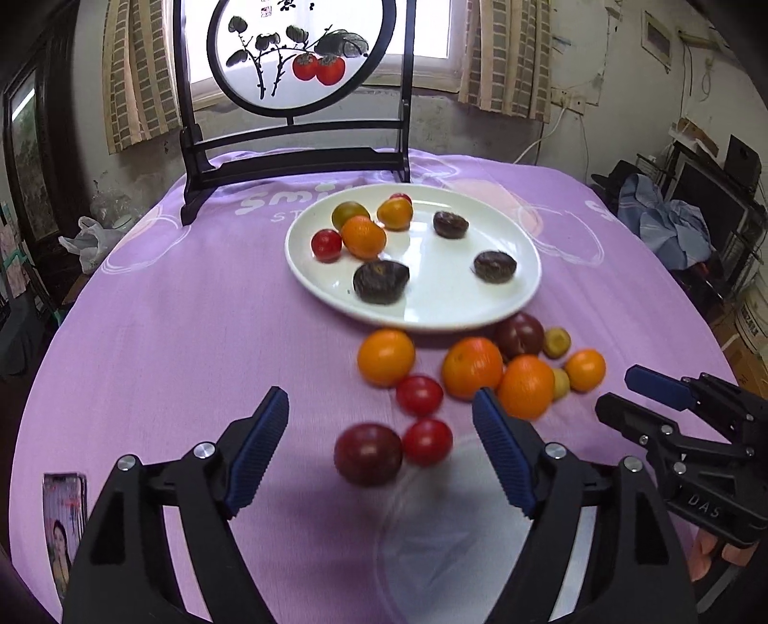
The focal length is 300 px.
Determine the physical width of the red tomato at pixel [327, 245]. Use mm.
30 millimetres
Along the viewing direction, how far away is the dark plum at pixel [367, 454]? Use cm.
14.2 centimetres
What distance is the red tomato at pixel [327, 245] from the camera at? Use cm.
27.0 centimetres
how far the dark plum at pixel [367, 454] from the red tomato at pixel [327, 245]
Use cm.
19.4 centimetres
